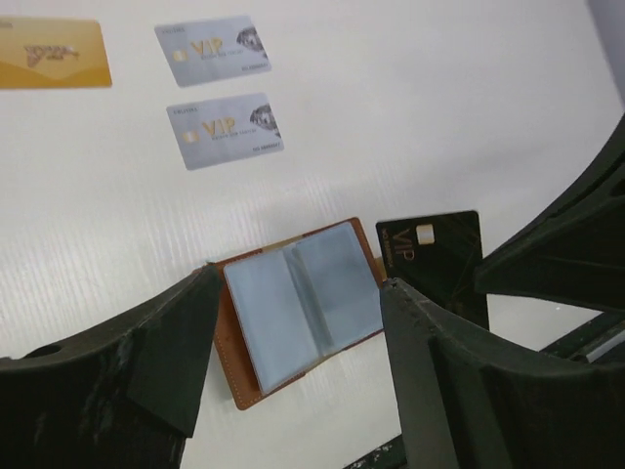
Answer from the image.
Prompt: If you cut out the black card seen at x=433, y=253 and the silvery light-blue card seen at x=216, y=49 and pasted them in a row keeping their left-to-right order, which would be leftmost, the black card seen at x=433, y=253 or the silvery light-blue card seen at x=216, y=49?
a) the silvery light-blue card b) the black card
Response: a

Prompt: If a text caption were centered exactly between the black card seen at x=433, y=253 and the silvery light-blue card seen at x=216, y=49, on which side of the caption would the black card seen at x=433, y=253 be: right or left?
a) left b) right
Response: b

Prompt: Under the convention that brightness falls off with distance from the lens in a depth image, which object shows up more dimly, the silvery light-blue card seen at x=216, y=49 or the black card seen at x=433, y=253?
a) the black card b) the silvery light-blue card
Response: b

